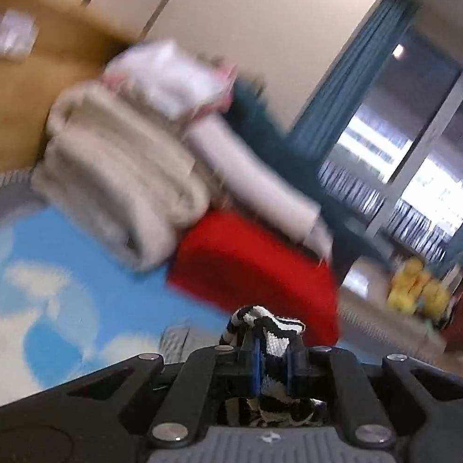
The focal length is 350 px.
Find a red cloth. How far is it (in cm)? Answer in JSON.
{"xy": [256, 272], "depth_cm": 93.4}
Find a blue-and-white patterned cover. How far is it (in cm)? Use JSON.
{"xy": [5, 276], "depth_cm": 59.3}
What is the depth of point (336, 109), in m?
1.881
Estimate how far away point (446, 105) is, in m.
2.089
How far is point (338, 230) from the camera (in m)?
1.101
